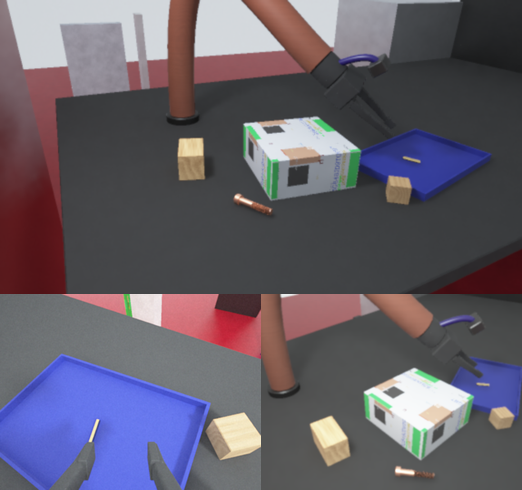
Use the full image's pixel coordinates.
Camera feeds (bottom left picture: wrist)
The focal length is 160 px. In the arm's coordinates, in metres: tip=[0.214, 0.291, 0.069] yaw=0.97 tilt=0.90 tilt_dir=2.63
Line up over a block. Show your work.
Block: at (233, 436)
Where the gripper would land if lowered straight down: (132, 470)
Error right in the picture ≈ 0.111 m
Error up in the picture ≈ 0.025 m
Picture right, in the arm's axes = (cos(yaw), sin(yaw)) = (cos(0.97), sin(0.97)) = (0.565, 0.825)
Picture up, in the arm's axes = (-sin(yaw), cos(yaw)) = (-0.825, 0.565)
Move = error right · picture right + error up · picture up = 0.111 · (0.565, 0.825) + 0.025 · (-0.825, 0.565) = (0.042, 0.106) m
Goal = tip + move = (0.214, 0.291) + (0.042, 0.106) = (0.256, 0.397) m
Length of the move = √(0.042² + 0.106²) = 0.114 m
Lined up to begin with (within 0.02 m)? 0.114 ≥ 0.02, so no
